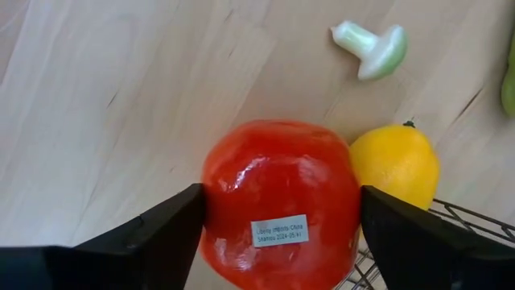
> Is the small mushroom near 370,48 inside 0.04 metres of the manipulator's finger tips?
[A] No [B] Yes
[A] No
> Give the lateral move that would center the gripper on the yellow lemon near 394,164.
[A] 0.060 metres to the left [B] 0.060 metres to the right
[B] 0.060 metres to the right
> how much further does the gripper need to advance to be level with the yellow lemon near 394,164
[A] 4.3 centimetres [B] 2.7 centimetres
[B] 2.7 centimetres
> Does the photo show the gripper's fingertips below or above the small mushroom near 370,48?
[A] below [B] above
[A] below
